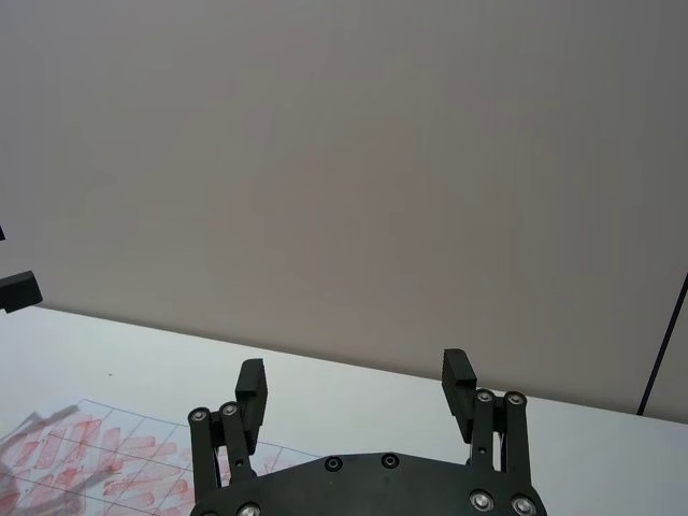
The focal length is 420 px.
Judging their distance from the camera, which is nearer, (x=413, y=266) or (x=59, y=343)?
(x=413, y=266)

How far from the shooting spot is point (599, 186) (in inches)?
13.12

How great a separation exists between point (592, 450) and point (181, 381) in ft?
1.252

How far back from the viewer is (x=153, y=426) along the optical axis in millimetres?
367

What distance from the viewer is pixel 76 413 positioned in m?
0.376

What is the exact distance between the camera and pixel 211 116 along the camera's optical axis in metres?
0.393

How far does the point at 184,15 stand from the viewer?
0.364 meters

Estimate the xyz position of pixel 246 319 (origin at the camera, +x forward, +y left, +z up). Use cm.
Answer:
(47.3, 10.7, -6.9)

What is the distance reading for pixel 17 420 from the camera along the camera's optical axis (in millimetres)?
366

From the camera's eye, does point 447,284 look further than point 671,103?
Yes

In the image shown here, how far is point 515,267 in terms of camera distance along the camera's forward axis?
37.5cm

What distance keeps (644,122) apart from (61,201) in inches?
22.38

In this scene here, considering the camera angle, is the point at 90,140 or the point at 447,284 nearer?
the point at 447,284

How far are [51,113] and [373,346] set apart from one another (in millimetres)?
415

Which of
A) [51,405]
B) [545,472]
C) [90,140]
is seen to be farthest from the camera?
[90,140]

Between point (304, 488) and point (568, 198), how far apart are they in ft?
1.074

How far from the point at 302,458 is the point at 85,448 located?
17.8 cm

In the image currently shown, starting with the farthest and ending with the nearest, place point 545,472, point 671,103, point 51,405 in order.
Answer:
point 51,405 → point 545,472 → point 671,103

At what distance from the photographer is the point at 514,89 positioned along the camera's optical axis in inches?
12.71

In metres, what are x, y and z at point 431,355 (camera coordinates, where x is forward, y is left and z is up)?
(0.432, -0.091, -0.099)

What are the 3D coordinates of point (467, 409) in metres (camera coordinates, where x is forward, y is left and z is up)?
(0.143, -0.042, -0.051)

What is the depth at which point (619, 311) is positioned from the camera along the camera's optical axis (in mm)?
366

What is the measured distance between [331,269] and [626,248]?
0.844 ft
